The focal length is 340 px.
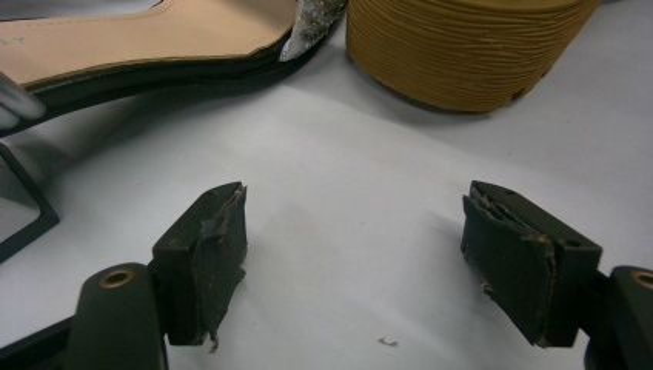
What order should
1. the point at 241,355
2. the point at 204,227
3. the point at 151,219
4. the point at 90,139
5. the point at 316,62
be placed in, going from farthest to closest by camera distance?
the point at 316,62 > the point at 90,139 > the point at 151,219 > the point at 241,355 > the point at 204,227

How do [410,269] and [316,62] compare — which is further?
[316,62]

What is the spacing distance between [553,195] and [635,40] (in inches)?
4.36

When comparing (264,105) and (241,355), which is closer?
(241,355)

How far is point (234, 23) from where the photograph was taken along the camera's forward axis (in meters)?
0.15

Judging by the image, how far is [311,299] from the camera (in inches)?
3.85

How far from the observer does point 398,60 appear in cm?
12.1

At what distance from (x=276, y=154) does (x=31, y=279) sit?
8.6 cm

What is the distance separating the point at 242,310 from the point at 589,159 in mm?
133

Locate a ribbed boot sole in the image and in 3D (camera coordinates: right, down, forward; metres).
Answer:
(462, 50), at (0.045, -0.044, 0.109)

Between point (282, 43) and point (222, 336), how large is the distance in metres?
0.11

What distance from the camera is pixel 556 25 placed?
0.11m

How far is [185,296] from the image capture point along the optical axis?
61mm

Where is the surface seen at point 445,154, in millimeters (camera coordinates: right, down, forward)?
(45, -11, 126)

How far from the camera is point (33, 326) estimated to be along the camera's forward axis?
95mm

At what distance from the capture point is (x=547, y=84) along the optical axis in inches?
5.74

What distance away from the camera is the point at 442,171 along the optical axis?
12.1 centimetres

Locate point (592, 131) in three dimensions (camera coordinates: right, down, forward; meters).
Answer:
(0.105, -0.021, 0.131)
